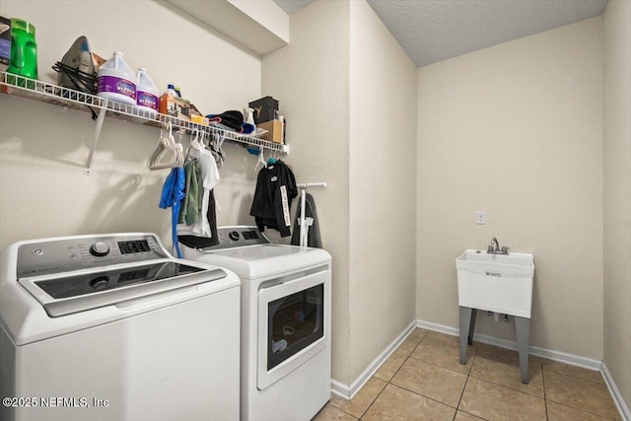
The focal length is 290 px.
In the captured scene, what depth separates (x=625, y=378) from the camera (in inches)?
66.0

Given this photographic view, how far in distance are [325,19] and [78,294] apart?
2.09 metres

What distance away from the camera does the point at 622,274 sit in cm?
173

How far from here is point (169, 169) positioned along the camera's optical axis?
1.76 metres

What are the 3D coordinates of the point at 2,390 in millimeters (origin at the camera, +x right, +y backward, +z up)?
(-856, -799, -493)

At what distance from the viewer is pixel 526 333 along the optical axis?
2.03m

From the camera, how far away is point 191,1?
69.8 inches

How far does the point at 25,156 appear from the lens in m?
1.31

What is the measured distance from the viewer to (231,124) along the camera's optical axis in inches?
72.5

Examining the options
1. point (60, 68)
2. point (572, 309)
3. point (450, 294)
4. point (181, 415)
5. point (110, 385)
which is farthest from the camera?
point (450, 294)

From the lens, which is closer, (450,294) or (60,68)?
(60,68)

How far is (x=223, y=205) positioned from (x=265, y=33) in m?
1.27

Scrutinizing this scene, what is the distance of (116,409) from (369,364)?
166cm

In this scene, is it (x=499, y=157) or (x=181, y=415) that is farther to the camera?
(x=499, y=157)

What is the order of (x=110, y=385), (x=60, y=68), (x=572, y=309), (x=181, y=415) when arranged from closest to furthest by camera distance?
(x=110, y=385) → (x=181, y=415) → (x=60, y=68) → (x=572, y=309)

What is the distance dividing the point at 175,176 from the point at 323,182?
930mm

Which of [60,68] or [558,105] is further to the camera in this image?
[558,105]

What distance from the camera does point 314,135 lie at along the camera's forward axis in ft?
6.82

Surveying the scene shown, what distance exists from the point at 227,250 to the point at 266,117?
3.30 ft

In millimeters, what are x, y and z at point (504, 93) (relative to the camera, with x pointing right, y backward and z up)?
(1637, -2533, 1017)

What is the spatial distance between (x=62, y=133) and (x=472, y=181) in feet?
9.67

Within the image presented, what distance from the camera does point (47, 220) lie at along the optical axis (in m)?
1.37

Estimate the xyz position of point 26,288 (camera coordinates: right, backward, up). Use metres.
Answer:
(-0.94, -0.95, -0.25)
